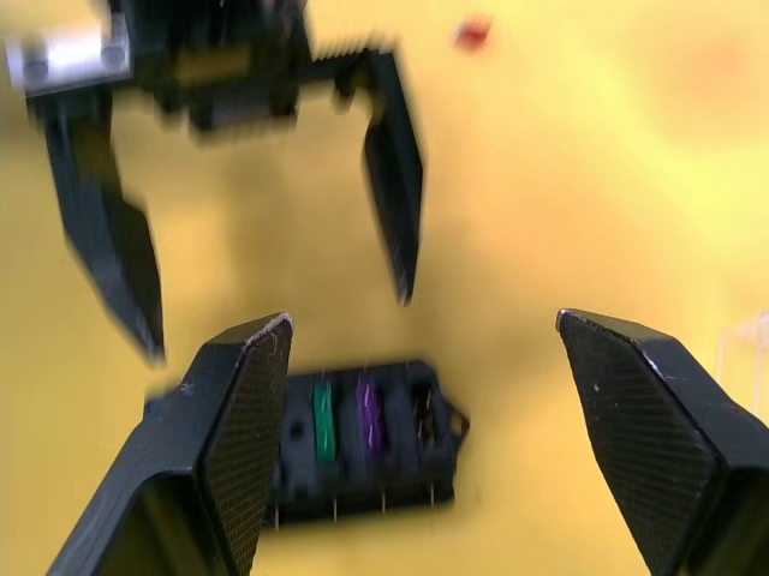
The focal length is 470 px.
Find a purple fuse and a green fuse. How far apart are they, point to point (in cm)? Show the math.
Purple fuse: pixel (369, 414), depth ≈ 14.8 cm
Green fuse: pixel (321, 396), depth ≈ 15.1 cm
Difference in the image plane ≈ 1.6 cm
Depth difference = 15.1 - 14.8 = 0.3 cm
Straight-line distance = √(difference in the image plane² + depth difference²) = √(1.6² + 0.3²) = 1.6 cm
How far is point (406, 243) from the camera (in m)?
0.144
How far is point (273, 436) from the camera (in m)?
0.087
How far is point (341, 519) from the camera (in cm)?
15.6
